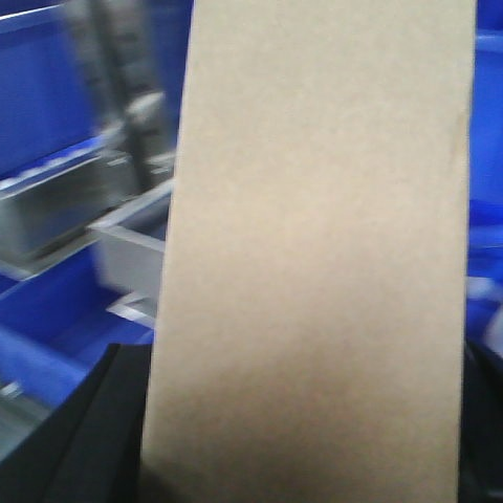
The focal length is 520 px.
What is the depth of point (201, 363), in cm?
8.3
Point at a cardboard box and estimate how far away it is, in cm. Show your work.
Position in the image: (316, 241)
Edges: (166, 246), (465, 257)
Apparent size = sqrt((465 - 166)^2 + (257 - 246)^2) = 299 px
True size ≈ 4.8 cm
Depth = focal length * true size / apparent size = 520 * 4.8 / 299 = 8.3 cm
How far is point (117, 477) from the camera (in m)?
0.070
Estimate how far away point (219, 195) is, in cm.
8.2
